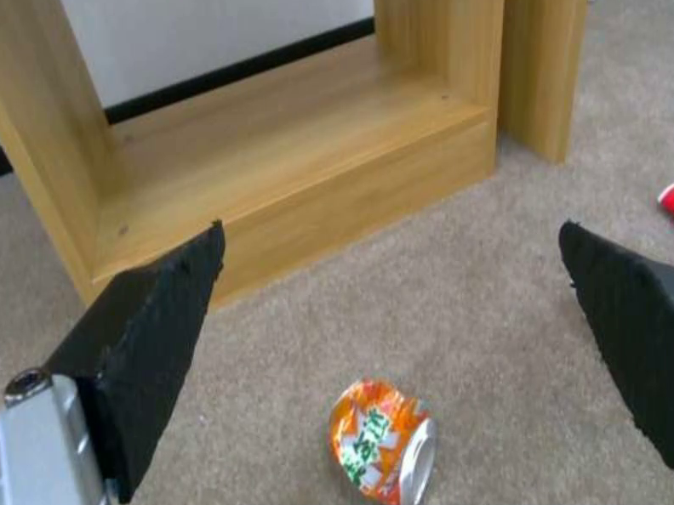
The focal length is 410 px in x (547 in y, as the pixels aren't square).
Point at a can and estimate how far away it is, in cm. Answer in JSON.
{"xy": [384, 443], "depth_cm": 36.2}
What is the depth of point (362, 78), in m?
0.736
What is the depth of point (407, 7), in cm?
73.3
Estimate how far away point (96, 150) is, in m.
0.623
